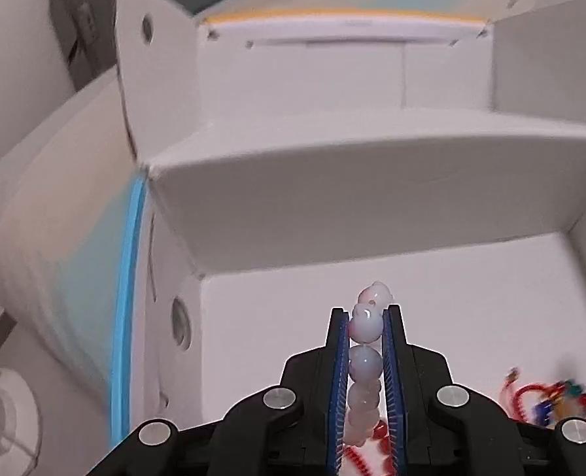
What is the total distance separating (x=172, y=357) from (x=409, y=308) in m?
0.170

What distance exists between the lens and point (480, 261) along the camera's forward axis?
0.990 feet

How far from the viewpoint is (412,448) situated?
0.211 feet

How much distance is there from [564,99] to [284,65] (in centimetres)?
28.8

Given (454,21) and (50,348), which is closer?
(50,348)

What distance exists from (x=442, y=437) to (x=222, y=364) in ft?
0.745

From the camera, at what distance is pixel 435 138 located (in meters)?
0.216

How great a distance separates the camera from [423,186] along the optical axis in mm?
247

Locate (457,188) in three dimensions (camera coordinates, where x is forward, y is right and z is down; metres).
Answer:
(0.251, 0.109, -0.033)

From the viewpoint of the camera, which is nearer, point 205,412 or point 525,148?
point 525,148

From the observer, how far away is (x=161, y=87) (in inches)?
10.19

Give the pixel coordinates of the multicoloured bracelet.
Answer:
[556,396]

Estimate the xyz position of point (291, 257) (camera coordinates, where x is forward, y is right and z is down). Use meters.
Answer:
(0.301, -0.001, 0.014)

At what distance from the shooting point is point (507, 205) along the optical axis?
0.884ft

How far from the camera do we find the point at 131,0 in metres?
0.204

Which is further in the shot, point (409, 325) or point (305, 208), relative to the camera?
point (409, 325)

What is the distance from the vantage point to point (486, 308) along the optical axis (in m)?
0.278

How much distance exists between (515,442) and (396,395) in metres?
0.028
